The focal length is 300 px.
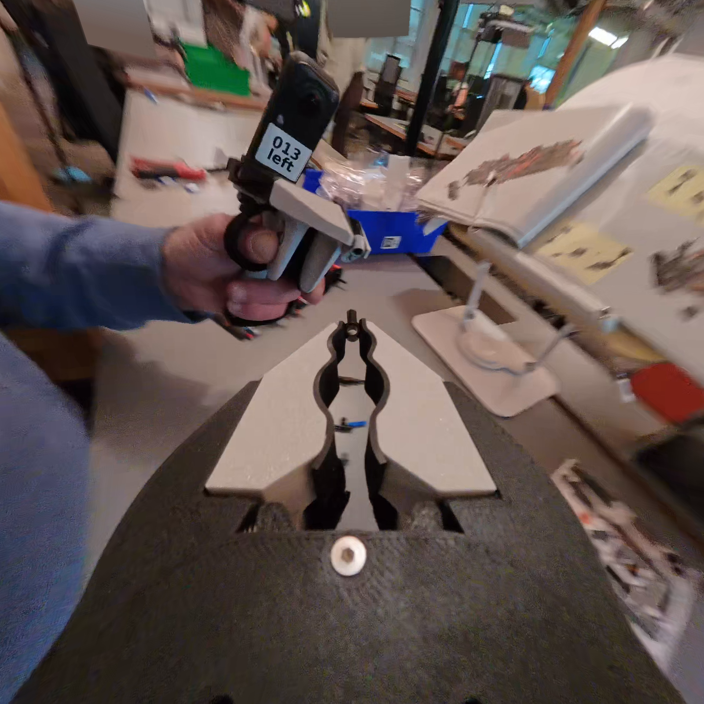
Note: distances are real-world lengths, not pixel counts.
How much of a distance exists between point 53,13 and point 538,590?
1.276m

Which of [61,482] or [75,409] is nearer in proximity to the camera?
[61,482]

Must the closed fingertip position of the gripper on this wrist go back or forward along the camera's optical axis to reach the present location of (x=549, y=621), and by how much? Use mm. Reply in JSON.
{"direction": "back", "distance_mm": 110}

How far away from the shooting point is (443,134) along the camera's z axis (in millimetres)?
1972

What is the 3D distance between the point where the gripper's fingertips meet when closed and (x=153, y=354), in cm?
33.0

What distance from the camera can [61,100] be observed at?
1455mm

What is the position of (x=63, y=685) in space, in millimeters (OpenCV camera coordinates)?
(-38, 44, 39)

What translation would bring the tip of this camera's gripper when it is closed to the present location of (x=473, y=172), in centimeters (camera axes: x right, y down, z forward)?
(18.6, -26.1, 30.3)

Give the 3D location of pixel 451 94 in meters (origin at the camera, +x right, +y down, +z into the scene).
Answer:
(1.517, -3.940, 4.518)

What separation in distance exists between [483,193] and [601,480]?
16.41 inches

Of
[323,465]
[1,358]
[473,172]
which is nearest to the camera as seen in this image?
[323,465]

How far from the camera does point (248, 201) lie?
0.855ft

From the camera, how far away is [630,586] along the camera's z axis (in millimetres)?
300

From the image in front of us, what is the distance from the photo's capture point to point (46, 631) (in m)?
0.186

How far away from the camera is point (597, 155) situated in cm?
34.5

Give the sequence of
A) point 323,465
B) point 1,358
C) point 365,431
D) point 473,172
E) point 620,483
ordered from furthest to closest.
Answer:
point 473,172, point 620,483, point 365,431, point 1,358, point 323,465

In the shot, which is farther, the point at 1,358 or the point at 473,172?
the point at 473,172

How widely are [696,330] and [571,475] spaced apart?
0.207 m

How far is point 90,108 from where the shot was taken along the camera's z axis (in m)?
0.751

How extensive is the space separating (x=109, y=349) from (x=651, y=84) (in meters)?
0.791

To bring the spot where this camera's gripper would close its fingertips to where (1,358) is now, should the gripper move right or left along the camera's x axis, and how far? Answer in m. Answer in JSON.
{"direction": "left", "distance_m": 0.264}

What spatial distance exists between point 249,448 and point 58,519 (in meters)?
0.258

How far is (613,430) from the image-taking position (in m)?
0.447

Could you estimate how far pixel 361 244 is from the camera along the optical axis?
155 mm

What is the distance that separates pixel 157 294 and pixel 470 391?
1.342 feet

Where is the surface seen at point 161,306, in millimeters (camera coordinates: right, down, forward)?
(-174, -42, 270)

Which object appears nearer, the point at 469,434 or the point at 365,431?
the point at 469,434
